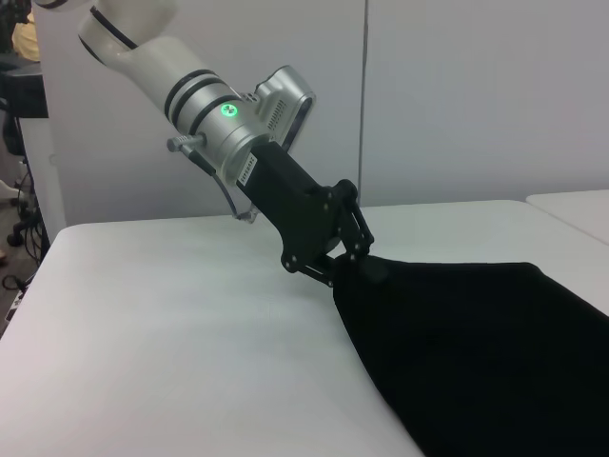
(1) What's the depth of the surface at (541, 100) in this frame? (in mm)
Solution: 787
(2) please estimate depth for the surface at (477, 418)
(in mm)
Solution: 348
(3) Where in the image do you see a pale wall, and how far from the camera (in mm)?
Solution: (457, 95), 771 mm
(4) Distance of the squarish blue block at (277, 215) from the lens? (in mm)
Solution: squarish blue block not visible
